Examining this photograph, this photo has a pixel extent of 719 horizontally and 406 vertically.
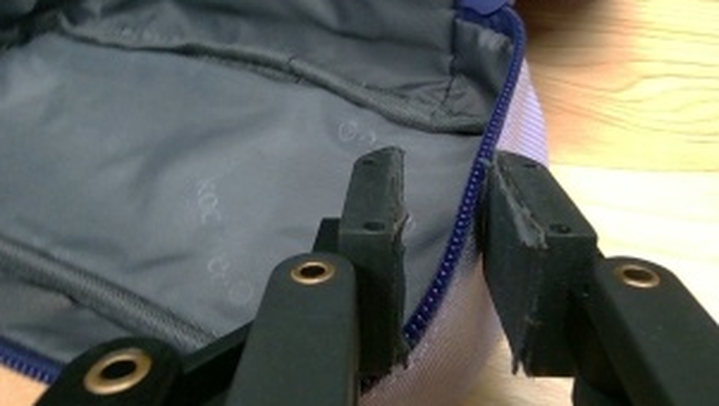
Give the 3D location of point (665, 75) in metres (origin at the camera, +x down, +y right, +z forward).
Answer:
(-0.042, 0.100, 0.159)

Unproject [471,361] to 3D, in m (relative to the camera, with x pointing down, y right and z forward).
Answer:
(0.035, 0.025, 0.113)

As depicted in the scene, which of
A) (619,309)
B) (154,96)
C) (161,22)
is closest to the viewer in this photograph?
(619,309)

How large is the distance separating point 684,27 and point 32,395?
22.6cm

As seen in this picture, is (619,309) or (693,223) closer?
(619,309)

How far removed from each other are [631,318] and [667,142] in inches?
4.25

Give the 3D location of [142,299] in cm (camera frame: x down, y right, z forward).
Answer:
(2.4, -5.4, 13.6)

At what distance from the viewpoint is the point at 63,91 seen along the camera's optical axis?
203 mm

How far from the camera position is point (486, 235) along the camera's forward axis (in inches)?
3.81

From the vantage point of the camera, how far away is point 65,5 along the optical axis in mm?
228

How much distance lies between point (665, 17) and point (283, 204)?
0.149 meters

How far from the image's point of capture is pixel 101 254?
152mm

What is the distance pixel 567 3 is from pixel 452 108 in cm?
6.9

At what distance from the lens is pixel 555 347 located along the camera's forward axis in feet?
0.255

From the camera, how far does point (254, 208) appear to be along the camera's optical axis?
0.154m

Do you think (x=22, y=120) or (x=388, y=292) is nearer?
(x=388, y=292)

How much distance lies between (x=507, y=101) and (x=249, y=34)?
0.392 ft

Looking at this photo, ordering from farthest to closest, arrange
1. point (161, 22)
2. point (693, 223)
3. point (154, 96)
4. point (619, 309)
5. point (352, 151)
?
point (161, 22)
point (154, 96)
point (352, 151)
point (693, 223)
point (619, 309)

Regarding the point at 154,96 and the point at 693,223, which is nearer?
the point at 693,223

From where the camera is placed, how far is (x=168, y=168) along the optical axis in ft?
0.561

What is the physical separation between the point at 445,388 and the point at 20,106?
0.611ft

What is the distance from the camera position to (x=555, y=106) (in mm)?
160

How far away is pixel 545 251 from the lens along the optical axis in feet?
0.234
